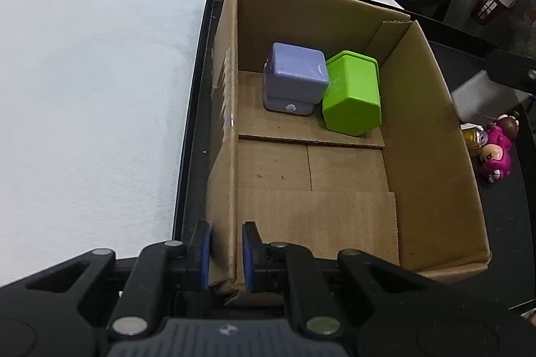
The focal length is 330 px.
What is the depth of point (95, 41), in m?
0.306
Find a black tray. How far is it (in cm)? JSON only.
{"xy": [507, 199], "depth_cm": 27.1}
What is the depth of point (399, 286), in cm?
7.4
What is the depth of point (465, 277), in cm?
14.0
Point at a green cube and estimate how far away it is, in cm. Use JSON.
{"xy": [352, 99], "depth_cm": 23.1}
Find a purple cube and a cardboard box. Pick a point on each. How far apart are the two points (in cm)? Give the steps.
Purple cube: pixel (295, 78), depth ~ 23.5 cm
Cardboard box: pixel (394, 192), depth ~ 24.1 cm
Offset across the image ~ 12.1 cm
Depth offset = 24.1 - 23.5 = 0.6 cm
Distance = sqrt(offset across the image**2 + depth offset**2) = sqrt(12.1**2 + 0.6**2) = 12.1 cm
